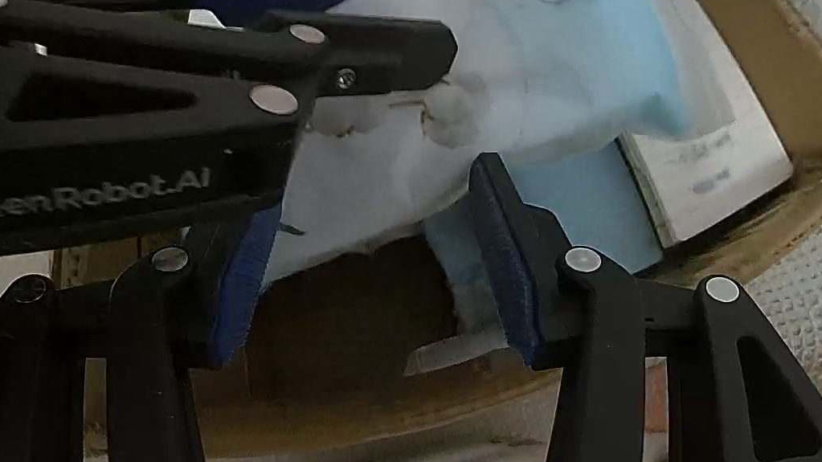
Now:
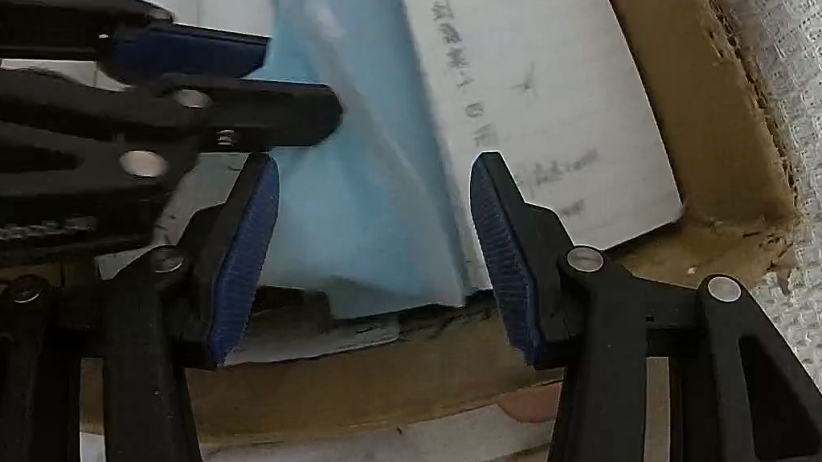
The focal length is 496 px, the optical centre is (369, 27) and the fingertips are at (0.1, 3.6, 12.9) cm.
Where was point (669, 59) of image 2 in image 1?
[765, 58]
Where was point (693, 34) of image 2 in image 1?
[781, 34]
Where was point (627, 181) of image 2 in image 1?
[750, 154]
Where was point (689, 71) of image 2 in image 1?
[780, 62]
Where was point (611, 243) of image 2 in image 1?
[742, 204]
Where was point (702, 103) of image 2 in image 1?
[793, 83]
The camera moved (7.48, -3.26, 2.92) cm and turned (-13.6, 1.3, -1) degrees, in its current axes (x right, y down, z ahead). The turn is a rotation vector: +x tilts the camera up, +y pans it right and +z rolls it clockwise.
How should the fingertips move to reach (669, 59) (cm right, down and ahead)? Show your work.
In image 1: (765, 58)
Lens distortion: too large to triangulate
Depth ≈ 14.4 cm
Right of the camera ≈ 10.1 cm
Down from the camera ≈ 1.1 cm
Offset = (right, down, depth) - fingertips = (10.1, 1.1, 14.4) - (0.1, 3.6, 12.9) = (10.0, -2.5, 1.5) cm
Between the fingers? no
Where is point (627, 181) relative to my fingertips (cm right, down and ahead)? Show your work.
In image 1: (750, 154)
Lens distortion: too large to triangulate
Depth ≈ 13.9 cm
Right of the camera ≈ 8.3 cm
Down from the camera ≈ 5.0 cm
Offset = (right, down, depth) - fingertips = (8.3, 5.0, 13.9) - (0.1, 3.6, 12.9) = (8.2, 1.4, 1.0) cm
Between the fingers? no
